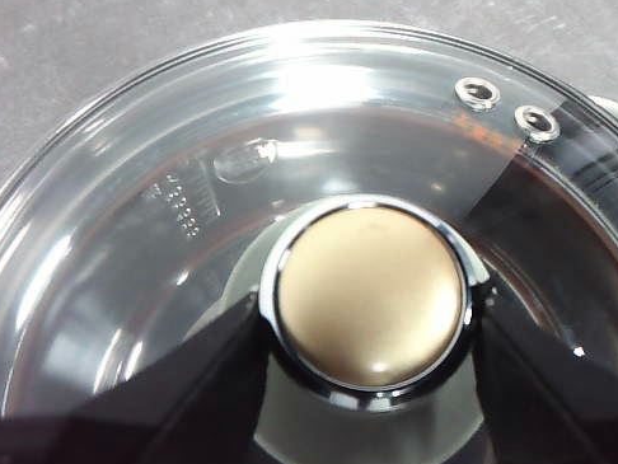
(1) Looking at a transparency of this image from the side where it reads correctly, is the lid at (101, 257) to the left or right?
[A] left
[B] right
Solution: A
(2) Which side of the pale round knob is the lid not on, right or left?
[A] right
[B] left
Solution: A
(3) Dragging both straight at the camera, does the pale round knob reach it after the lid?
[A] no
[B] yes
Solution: A
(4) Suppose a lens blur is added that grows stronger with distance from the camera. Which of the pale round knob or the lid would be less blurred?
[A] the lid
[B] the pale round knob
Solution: B
